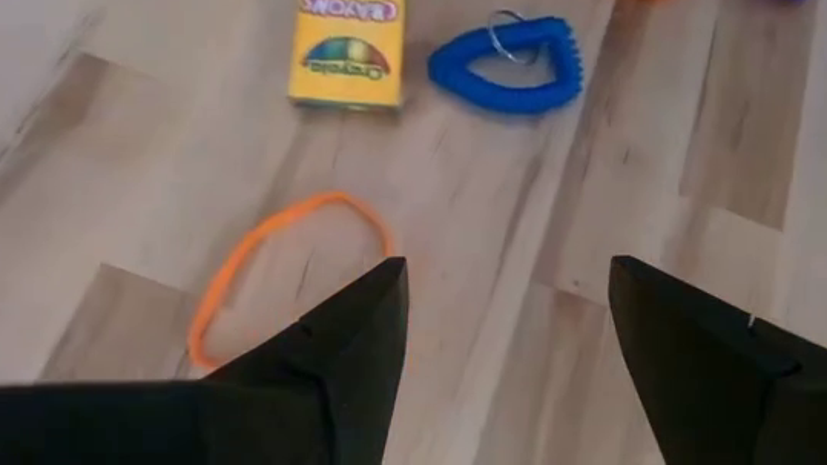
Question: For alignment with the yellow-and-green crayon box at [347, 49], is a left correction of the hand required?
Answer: Yes

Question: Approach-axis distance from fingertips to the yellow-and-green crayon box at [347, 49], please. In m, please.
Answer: Estimated 0.081 m.

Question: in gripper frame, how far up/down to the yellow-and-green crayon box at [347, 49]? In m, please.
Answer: Move 0.040 m up.

